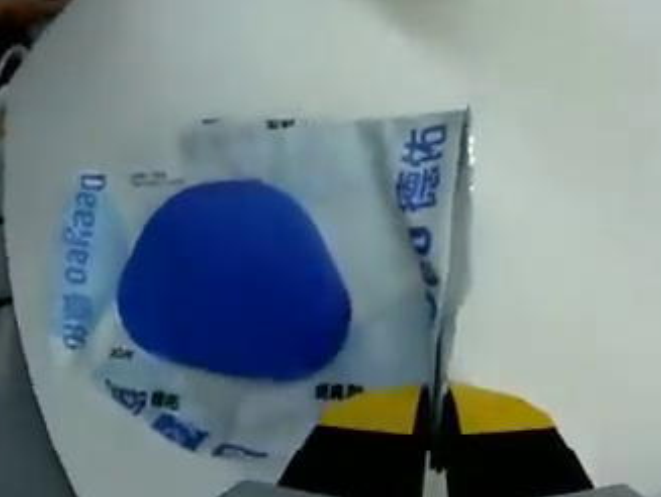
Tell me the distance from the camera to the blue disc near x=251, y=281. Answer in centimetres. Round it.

16

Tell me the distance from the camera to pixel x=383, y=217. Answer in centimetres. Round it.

15

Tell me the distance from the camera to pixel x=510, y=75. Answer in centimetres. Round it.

15

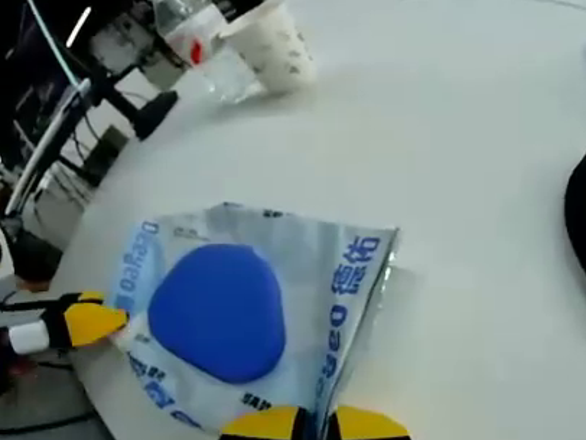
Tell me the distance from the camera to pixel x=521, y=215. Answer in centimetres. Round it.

11

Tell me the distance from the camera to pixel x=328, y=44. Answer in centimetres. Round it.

31

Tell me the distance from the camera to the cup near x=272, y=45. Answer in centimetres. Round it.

23

